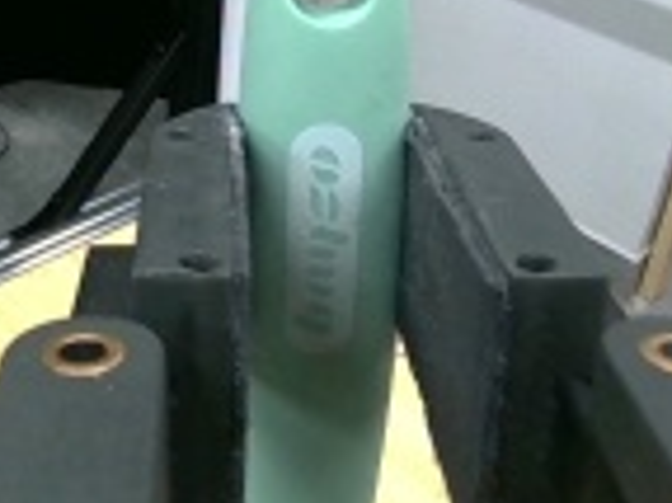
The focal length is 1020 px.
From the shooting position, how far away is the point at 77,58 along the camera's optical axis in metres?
1.952

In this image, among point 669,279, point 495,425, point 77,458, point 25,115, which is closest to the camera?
point 77,458

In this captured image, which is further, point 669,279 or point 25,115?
point 25,115

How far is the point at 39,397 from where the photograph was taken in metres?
0.065

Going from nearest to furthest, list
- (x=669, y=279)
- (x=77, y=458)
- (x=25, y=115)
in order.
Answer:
(x=77, y=458) → (x=669, y=279) → (x=25, y=115)

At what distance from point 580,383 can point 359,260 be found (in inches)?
1.39

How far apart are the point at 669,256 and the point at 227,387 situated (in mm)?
1704

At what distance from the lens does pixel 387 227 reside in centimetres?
11.0

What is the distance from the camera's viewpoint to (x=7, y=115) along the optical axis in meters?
2.015

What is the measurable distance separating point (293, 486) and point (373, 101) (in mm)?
58

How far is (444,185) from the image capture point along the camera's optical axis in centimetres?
9.3

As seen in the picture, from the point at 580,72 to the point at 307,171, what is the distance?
1553 mm

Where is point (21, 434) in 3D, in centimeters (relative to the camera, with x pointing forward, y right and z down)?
(6.1, -1.9, 1.1)

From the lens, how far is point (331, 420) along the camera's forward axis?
12.7 cm

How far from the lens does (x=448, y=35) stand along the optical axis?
170.4 cm

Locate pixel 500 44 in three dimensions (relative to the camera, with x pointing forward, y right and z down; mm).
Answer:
(1648, 261, -334)

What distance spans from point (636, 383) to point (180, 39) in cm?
164.6

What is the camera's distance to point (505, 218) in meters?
0.085

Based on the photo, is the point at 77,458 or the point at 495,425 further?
the point at 495,425

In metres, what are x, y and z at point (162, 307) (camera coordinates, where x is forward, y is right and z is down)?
(0.076, -0.013, 0.004)

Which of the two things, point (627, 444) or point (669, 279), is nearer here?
point (627, 444)

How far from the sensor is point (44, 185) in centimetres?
184.6

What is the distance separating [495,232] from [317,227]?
28mm
